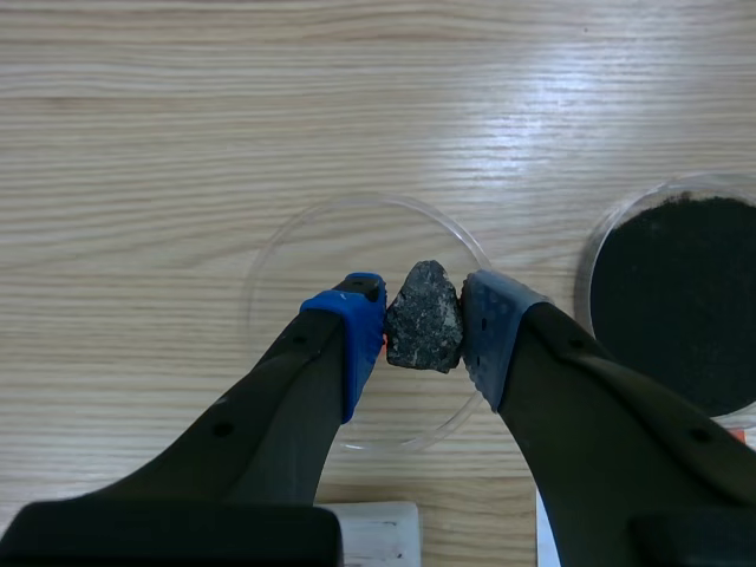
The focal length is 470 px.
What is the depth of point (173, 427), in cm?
16.9
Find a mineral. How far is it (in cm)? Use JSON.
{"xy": [424, 310], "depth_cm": 13.4}
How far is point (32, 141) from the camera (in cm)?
17.1
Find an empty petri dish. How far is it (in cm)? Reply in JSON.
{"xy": [285, 253], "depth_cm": 17.0}
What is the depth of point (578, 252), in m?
0.170
